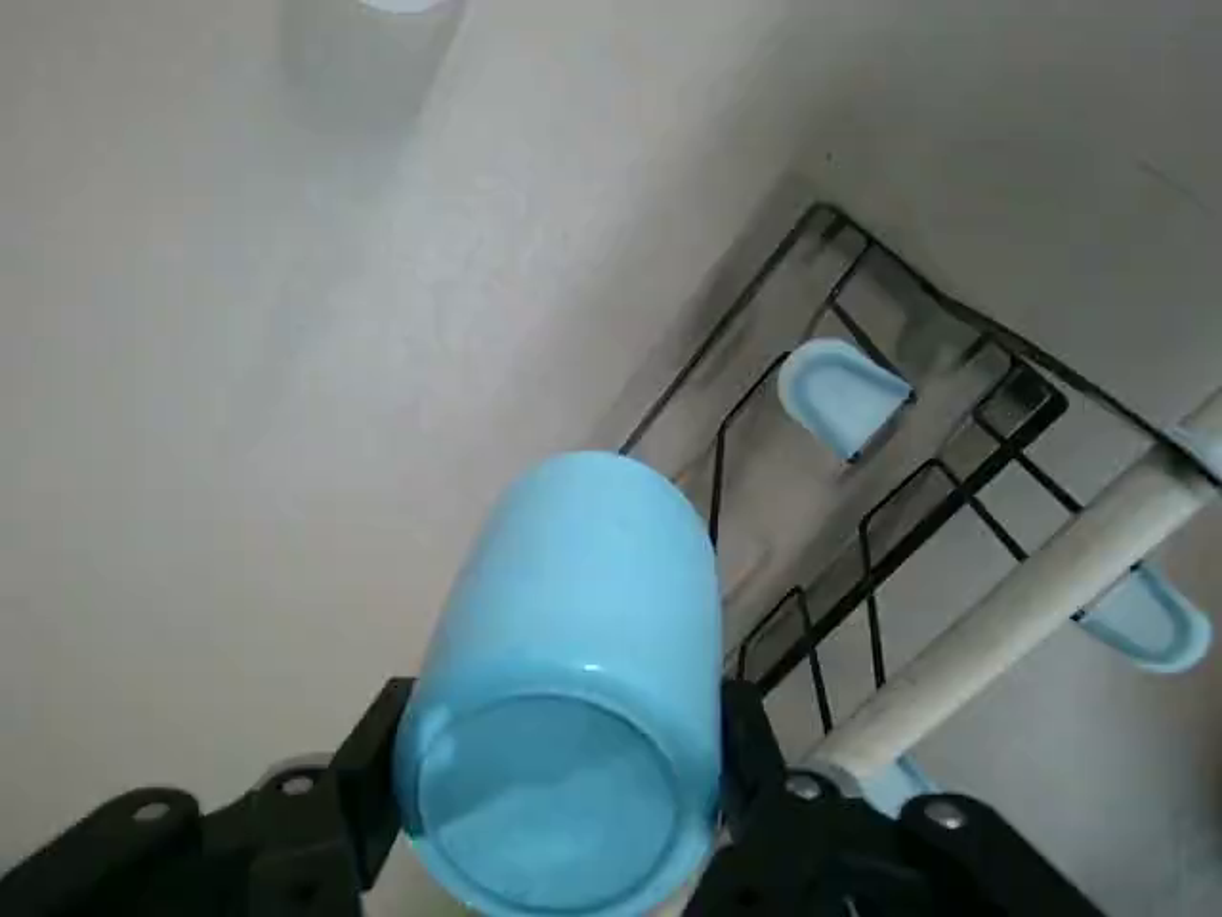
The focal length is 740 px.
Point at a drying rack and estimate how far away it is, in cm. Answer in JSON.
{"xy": [990, 440], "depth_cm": 31.4}
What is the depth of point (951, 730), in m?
0.371
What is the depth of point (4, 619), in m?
0.393
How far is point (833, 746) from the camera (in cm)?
17.6
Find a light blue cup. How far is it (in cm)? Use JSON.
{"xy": [558, 744], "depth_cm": 11.5}
